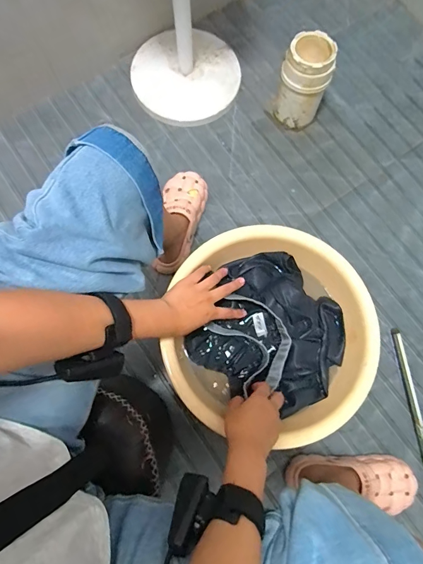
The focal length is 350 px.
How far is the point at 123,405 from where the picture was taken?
1.623 ft

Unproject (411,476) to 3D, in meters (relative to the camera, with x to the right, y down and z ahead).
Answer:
(0.372, 0.361, 0.656)

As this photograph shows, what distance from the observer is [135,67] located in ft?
3.009

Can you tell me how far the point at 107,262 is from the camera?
1.265 feet

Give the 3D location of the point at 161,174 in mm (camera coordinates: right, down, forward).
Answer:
(-118, -257, 843)

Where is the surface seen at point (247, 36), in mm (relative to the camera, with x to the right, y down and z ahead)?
(103, -697, 1005)

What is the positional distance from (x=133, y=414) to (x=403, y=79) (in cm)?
106.2

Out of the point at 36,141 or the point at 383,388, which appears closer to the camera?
the point at 383,388

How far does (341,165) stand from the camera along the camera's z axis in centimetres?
88.6

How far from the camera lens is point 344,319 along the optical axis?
56.3 cm

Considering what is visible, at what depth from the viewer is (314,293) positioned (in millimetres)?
598

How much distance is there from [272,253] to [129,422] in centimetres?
33.5

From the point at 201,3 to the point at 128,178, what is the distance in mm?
977

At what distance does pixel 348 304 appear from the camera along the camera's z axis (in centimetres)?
54.6

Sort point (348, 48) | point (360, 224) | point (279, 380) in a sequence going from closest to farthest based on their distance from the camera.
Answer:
point (279, 380) → point (360, 224) → point (348, 48)

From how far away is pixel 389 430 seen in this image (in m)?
0.733

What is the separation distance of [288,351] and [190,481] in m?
0.239

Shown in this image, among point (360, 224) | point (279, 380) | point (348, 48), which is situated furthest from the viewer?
point (348, 48)

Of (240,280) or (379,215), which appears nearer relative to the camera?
(240,280)

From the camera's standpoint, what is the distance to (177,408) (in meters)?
0.728

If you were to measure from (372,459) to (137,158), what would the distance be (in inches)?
26.95

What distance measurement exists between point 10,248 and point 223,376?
1.162ft
